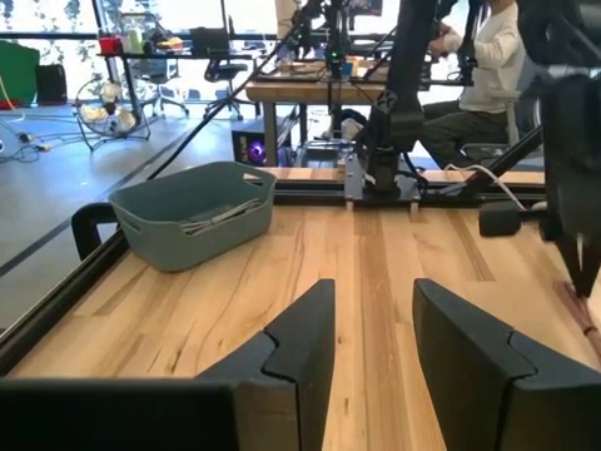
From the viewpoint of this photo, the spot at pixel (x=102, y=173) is 132.0 inches away.
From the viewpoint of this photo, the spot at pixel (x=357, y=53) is 82.7 inches away.
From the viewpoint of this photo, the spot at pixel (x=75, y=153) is 150.5 inches away.
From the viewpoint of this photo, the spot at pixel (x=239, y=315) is 17.9 inches away.
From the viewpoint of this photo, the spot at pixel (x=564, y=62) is 12.7 inches away.
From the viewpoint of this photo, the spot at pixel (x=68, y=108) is 173.3 inches away.
